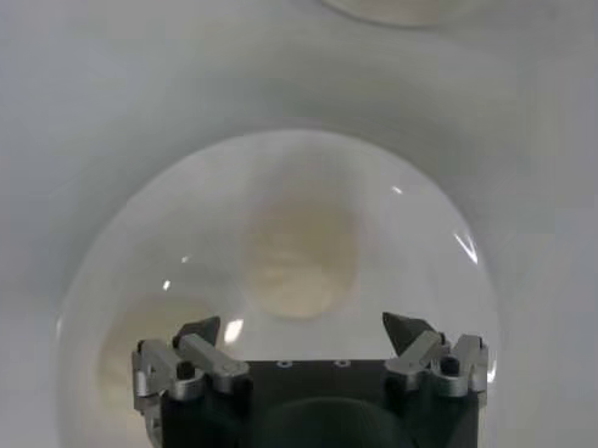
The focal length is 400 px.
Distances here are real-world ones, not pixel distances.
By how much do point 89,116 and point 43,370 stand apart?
167 mm

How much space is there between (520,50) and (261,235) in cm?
27.4

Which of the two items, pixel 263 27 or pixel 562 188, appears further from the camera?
pixel 562 188

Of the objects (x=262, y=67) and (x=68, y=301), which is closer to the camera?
(x=68, y=301)

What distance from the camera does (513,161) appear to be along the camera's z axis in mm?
348

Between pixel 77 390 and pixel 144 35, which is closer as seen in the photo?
pixel 77 390

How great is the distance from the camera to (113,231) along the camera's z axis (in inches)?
9.35

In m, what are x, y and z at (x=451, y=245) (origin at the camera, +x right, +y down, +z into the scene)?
(0.113, 0.016, 0.303)

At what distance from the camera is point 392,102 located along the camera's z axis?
1.035 feet

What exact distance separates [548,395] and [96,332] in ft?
1.255

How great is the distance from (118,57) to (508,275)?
1.139ft

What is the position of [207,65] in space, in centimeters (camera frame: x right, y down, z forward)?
(-6.3, -10.9, 27.6)

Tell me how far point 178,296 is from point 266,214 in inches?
3.15

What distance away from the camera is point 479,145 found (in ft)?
1.108

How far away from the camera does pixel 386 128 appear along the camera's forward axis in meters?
0.314

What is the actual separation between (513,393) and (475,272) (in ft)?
0.439

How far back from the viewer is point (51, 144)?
0.249 metres

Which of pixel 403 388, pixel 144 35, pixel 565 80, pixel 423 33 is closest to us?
pixel 403 388

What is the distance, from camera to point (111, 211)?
26.0 cm

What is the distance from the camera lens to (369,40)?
309mm

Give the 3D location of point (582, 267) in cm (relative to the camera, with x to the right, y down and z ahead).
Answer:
(25.9, 4.0, 37.2)

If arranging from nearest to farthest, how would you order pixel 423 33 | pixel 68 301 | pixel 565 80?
1. pixel 68 301
2. pixel 423 33
3. pixel 565 80

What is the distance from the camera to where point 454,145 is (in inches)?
13.05
